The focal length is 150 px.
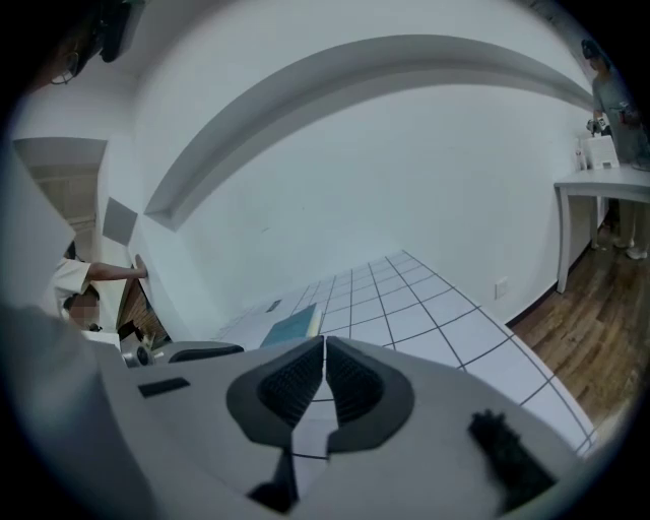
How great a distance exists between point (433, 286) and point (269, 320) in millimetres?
459

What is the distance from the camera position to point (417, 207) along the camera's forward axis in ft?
1.553

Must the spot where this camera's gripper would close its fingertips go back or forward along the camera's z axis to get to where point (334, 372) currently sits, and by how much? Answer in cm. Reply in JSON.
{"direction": "back", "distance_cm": 2.1}

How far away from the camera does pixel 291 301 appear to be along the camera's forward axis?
0.532 meters

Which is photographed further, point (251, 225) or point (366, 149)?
point (251, 225)

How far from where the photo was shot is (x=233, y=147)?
0.499m

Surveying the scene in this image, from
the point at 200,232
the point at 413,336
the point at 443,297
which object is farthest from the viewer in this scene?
the point at 200,232

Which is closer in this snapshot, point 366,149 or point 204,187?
point 366,149

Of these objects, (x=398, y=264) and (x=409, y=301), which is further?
(x=398, y=264)

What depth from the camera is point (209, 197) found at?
0.575 m

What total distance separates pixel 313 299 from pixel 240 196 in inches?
19.73

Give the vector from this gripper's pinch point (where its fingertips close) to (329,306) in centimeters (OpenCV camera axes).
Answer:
(1.3, 7.3, 28.5)

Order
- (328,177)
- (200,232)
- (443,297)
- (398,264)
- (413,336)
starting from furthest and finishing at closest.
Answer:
(200,232)
(328,177)
(398,264)
(443,297)
(413,336)

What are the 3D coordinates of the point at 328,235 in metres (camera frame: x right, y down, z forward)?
(0.005, -0.084, 0.553)

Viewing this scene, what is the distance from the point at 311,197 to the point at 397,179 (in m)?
0.305

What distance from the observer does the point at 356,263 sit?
0.569 m

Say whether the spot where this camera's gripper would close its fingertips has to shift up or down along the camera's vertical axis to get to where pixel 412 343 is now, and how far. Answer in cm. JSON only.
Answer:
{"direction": "down", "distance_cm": 6.6}

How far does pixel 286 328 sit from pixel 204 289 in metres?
0.732

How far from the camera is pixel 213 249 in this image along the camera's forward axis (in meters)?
0.647

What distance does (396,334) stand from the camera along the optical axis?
21.2 cm

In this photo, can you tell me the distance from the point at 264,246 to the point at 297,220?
17.7 centimetres

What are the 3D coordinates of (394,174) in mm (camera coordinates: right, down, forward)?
(227, -284, 456)

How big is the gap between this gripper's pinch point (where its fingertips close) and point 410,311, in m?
0.209

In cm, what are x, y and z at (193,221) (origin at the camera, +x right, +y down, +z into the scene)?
(-68.0, -18.5, 62.4)

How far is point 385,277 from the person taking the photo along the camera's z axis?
401mm

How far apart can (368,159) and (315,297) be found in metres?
0.491

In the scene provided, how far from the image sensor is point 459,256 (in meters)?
0.489
